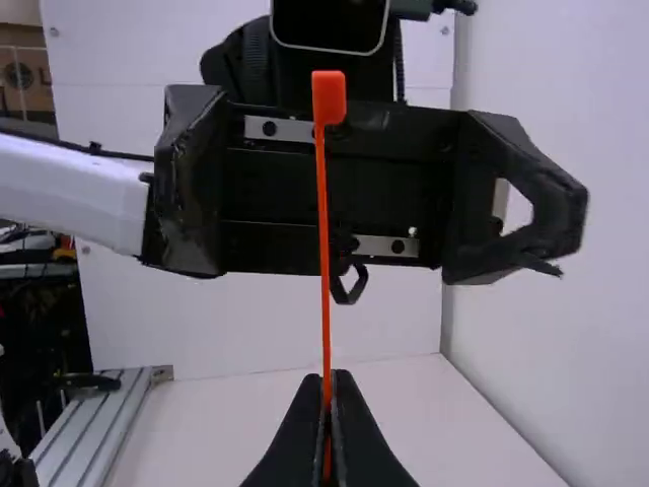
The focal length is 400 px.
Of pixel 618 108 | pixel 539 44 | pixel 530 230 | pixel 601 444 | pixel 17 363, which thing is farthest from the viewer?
pixel 17 363

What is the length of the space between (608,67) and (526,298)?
0.366 meters

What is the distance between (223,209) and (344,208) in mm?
49

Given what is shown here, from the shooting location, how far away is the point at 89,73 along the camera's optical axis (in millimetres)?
722

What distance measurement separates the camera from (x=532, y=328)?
66.9 cm

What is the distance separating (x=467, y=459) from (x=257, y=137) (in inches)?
25.42

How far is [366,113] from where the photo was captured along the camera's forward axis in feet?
0.502

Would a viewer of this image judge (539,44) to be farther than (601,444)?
Yes

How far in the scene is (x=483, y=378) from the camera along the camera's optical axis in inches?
32.11

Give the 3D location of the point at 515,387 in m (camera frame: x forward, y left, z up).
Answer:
(0.716, -0.344, -0.252)

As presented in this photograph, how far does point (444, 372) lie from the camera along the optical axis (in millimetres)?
874

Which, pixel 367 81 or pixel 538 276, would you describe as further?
pixel 538 276

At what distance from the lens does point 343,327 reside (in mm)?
899

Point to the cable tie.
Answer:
[325,255]

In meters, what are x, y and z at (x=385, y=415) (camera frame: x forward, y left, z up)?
(0.732, -0.111, -0.309)

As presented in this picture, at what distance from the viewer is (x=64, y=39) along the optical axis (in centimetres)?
70.6

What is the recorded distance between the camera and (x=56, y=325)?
1.609m

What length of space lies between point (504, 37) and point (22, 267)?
1.787 meters
